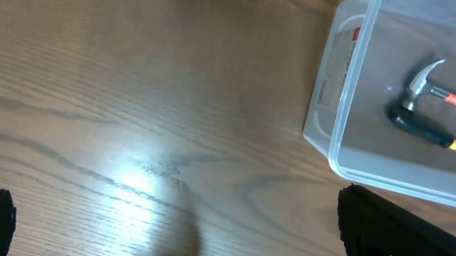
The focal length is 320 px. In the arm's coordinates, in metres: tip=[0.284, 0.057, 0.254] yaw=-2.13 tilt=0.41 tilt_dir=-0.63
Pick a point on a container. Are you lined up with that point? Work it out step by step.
Container: at (419, 19)
Spot straight below the gripper: (178, 108)
Offset right in the picture ≈ 0.272 m
Offset up in the picture ≈ 0.102 m
Picture right, in the arm's axes = (cos(yaw), sin(yaw)) = (cos(-2.13), sin(-2.13)) = (-0.531, -0.848)
Picture up, in the arm's axes = (-sin(yaw), cos(yaw)) = (0.848, -0.531)
Move = offset right · picture right + offset up · picture up = 0.272 · (-0.531, -0.848) + 0.102 · (0.848, -0.531) = (-0.058, -0.285) m
Target = tip + move = (0.284, 0.057) + (-0.058, -0.285) = (0.226, -0.228) m
Distance to move = √((-0.058)² + (-0.285)²) = 0.291 m
Lined up (within 0.02 m)? 0.291 ≥ 0.02, so no
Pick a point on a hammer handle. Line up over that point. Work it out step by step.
Hammer handle: at (453, 98)
Spot straight below the gripper: (178, 108)
Offset right in the picture ≈ 0.315 m
Offset up in the picture ≈ 0.012 m
Picture right, in the arm's axes = (cos(yaw), sin(yaw)) = (cos(-2.13), sin(-2.13)) = (-0.531, -0.848)
Picture up, in the arm's axes = (-sin(yaw), cos(yaw)) = (0.848, -0.531)
Move = offset right · picture right + offset up · picture up = 0.315 · (-0.531, -0.848) + 0.012 · (0.848, -0.531) = (-0.157, -0.273) m
Target = tip + move = (0.284, 0.057) + (-0.157, -0.273) = (0.127, -0.216) m
Distance to move = √((-0.157)² + (-0.273)²) = 0.315 m
Already lined up (within 0.02 m)? 0.315 ≥ 0.02, so no
